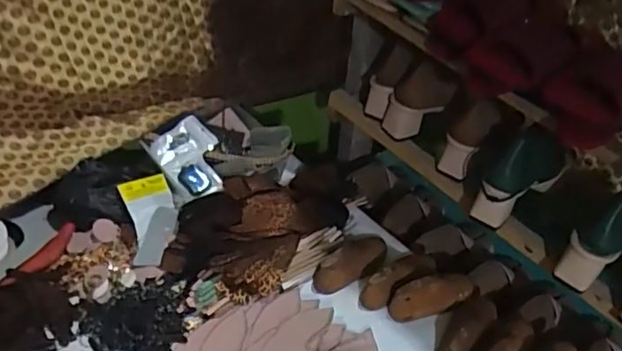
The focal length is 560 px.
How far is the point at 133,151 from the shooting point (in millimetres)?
1074

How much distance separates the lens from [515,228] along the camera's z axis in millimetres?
792

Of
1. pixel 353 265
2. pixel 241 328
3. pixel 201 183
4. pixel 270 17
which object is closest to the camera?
pixel 241 328

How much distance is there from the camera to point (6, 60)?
2.701 feet

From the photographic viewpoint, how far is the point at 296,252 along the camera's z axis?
0.829m

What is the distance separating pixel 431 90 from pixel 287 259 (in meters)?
0.365

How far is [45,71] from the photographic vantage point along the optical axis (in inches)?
33.91

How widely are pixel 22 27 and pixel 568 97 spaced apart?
0.729 meters

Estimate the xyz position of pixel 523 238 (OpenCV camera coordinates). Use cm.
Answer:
(30.1, 8.9, 78.9)

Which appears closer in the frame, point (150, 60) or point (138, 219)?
point (138, 219)

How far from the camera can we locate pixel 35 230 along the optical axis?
871 millimetres

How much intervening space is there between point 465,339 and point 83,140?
2.208 ft

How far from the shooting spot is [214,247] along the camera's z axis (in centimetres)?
78.6

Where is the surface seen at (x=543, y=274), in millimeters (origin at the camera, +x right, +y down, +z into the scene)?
(442, 187, 1055)

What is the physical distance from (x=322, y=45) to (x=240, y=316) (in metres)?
0.637

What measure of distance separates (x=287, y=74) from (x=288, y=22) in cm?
12.7

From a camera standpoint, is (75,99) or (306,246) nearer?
(306,246)

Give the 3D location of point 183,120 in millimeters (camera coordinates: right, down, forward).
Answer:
(-221, -95, 976)

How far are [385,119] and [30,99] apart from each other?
56.1 centimetres

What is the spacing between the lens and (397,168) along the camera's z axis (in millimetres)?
1286

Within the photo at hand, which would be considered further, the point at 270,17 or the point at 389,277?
the point at 270,17

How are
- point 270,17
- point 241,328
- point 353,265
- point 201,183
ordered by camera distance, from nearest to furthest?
point 241,328
point 353,265
point 201,183
point 270,17

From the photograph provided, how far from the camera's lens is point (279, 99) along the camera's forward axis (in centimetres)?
122.9
